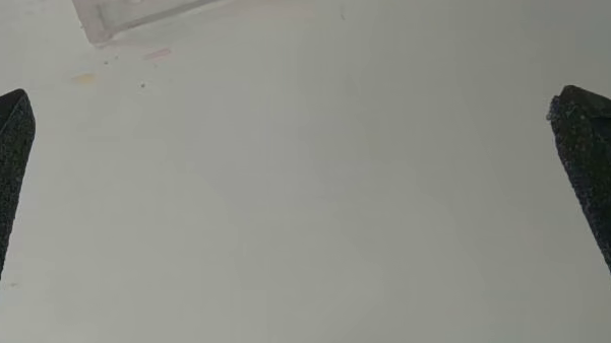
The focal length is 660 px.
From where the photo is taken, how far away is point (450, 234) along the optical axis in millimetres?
301

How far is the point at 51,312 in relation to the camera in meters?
0.266

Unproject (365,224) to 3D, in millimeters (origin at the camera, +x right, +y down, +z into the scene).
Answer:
(26, 23, 299)

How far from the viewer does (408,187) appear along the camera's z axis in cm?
31.0

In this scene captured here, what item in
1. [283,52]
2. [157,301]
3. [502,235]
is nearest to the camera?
[157,301]

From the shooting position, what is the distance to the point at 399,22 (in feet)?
1.157

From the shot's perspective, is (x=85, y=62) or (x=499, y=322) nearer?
(x=499, y=322)

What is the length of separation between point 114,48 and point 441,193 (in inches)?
6.95

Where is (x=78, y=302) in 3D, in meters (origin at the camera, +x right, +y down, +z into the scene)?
(-0.095, 0.055, 0.269)

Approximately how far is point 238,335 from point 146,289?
43 millimetres

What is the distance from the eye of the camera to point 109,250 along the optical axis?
0.280 m

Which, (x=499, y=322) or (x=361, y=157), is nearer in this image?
(x=499, y=322)

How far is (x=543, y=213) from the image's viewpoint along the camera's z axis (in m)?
0.311

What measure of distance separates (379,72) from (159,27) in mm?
117

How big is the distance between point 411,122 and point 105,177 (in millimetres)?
149

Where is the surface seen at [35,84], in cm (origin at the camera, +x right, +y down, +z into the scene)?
(-13.4, -4.3, 31.2)

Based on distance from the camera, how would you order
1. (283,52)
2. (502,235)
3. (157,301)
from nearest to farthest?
(157,301) → (502,235) → (283,52)

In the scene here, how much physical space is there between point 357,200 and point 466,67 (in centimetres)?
9.8

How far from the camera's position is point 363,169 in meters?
0.311

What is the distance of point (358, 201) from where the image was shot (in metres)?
0.304

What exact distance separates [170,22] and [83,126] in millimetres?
74

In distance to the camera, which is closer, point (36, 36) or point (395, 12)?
point (36, 36)

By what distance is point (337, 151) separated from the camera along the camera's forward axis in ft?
1.030
